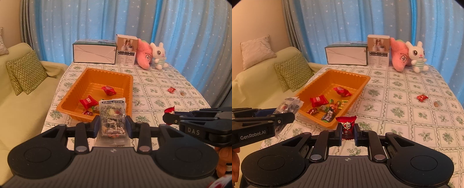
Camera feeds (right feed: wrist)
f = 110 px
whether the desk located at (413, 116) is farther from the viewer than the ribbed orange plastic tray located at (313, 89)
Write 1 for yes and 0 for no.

0

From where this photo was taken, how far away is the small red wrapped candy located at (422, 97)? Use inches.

14.3 inches

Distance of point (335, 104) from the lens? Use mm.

377 millimetres

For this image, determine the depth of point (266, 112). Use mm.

157 millimetres

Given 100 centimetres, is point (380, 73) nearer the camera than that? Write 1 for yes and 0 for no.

1

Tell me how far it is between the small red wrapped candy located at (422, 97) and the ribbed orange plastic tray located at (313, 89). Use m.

0.450 metres

